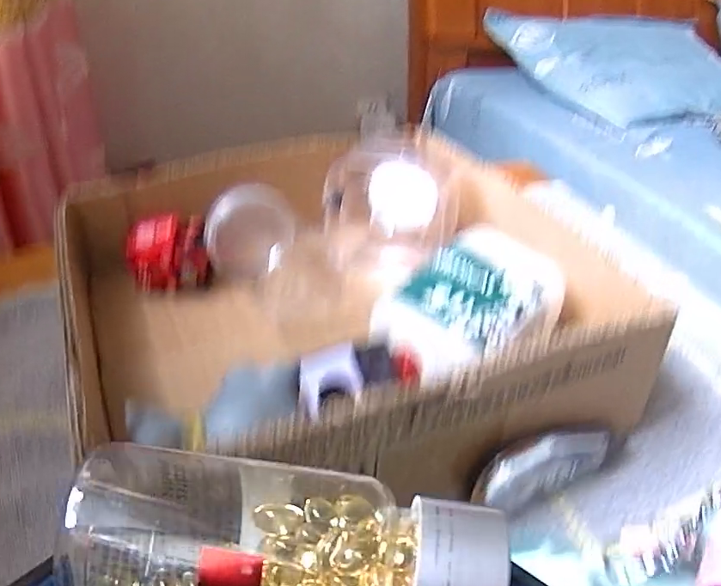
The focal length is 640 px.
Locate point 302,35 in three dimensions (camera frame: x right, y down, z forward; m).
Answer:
(-0.111, -0.570, 1.330)

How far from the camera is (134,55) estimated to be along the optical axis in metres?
1.197

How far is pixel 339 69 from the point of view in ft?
4.615

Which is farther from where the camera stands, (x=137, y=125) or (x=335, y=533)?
(x=137, y=125)

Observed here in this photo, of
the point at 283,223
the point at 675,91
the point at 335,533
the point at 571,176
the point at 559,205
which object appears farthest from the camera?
the point at 675,91

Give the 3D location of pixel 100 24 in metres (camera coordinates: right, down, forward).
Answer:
(-0.493, -0.559, 1.133)

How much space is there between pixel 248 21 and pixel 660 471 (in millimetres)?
1244

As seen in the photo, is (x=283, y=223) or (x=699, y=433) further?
(x=283, y=223)

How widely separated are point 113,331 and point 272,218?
0.111 meters

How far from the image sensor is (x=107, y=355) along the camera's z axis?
314 mm

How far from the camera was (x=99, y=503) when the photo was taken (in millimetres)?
111

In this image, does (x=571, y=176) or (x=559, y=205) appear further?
(x=571, y=176)

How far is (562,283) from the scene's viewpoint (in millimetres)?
309

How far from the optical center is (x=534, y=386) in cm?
23.6

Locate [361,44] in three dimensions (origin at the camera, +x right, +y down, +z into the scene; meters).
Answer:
(0.014, -0.572, 1.395)

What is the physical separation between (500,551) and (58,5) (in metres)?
0.998

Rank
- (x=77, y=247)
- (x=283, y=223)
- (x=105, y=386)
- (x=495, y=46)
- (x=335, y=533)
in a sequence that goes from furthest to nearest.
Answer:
(x=495, y=46) > (x=283, y=223) > (x=77, y=247) > (x=105, y=386) > (x=335, y=533)

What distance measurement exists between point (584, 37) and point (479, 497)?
1281 mm

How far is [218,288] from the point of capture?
37.3 centimetres

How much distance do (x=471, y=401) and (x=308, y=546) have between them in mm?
124

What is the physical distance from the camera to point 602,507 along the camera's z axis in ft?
0.860

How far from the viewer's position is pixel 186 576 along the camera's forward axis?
0.348ft

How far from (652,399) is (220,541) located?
28.4 cm
